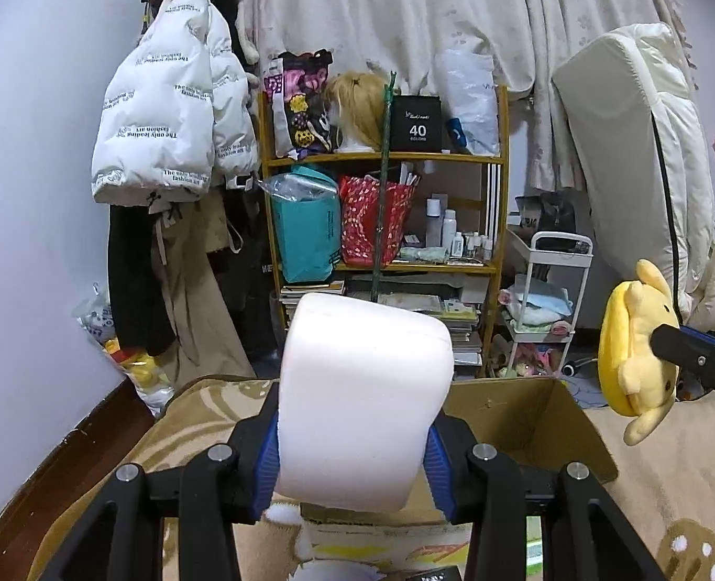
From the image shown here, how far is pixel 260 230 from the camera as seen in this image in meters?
1.077

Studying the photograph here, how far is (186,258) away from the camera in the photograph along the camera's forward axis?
861mm

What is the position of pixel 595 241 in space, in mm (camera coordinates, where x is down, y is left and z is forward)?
(-205, -935, 1012)

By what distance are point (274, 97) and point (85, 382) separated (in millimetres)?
1089

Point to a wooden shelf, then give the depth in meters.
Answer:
(413, 156), 0.814 meters

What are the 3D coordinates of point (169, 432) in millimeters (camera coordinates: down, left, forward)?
(203, 271, 377)

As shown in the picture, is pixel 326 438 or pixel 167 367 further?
pixel 167 367

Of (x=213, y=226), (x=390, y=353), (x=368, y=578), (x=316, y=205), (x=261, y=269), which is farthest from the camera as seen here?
(x=261, y=269)

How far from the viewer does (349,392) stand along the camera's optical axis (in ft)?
0.286

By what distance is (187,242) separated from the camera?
2.787 feet

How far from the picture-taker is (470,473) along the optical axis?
7.0 cm

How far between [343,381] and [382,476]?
3.8 cm

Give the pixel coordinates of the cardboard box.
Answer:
(529,427)

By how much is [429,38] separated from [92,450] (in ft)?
5.875

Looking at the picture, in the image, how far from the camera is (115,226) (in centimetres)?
69.4

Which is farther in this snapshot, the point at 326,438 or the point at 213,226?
the point at 213,226

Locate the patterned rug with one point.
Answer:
(671,490)

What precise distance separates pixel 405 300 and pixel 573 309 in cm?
53.2

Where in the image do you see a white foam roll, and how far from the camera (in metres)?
(362, 406), 0.088 metres

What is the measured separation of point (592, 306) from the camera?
1145mm

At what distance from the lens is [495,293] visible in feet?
3.058
